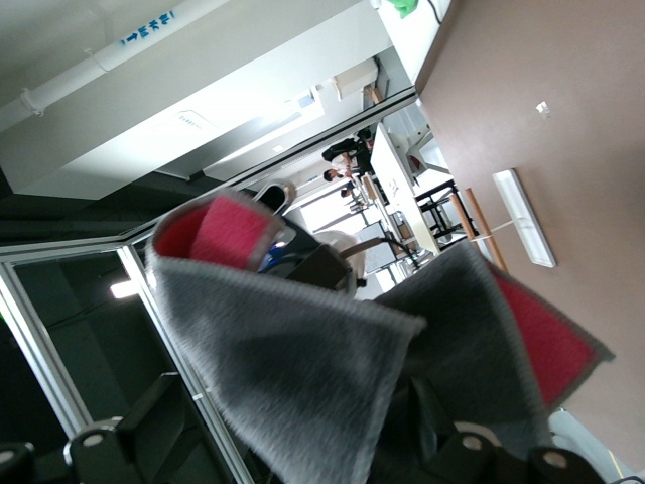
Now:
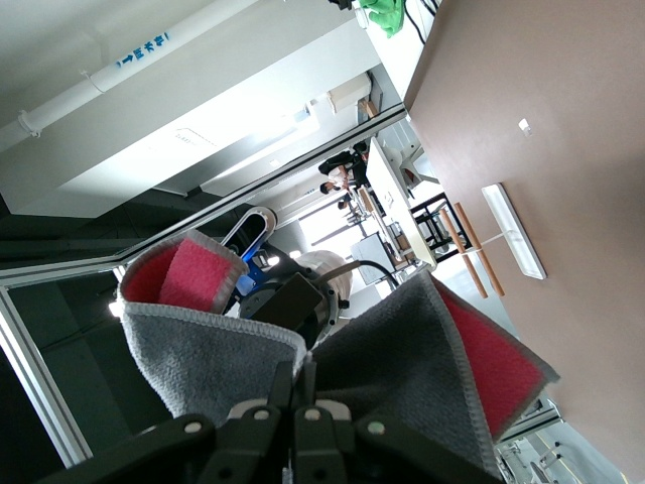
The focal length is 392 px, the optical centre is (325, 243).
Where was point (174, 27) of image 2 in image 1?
[180, 5]
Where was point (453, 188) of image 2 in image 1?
[462, 174]
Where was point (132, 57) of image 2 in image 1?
[137, 36]
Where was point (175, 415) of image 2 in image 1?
[207, 378]
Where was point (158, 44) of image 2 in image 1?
[164, 23]
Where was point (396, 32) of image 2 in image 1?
[410, 12]
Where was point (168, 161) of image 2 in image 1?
[172, 144]
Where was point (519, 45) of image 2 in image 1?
[543, 23]
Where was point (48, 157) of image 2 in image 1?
[51, 137]
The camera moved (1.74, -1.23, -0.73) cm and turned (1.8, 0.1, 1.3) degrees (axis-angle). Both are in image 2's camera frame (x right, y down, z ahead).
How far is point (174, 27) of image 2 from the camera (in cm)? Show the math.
Same point in image 1: (180, 5)
Lens distortion: small
Corrected for the turn = (180, 5) rotated by (-1.8, -0.1, -1.3) degrees = (177, 25)
Shift in x = 177 - 174 = 3 px, too small to triangulate
Estimated depth ≈ 239.4 cm
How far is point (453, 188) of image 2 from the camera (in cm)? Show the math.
Same point in image 1: (462, 174)
Lens distortion: small
Corrected for the turn = (462, 174) rotated by (-1.8, -0.1, -1.3) degrees = (459, 184)
Shift in x = 459 - 453 = 6 px, too small to triangulate
Estimated depth ≈ 122.8 cm
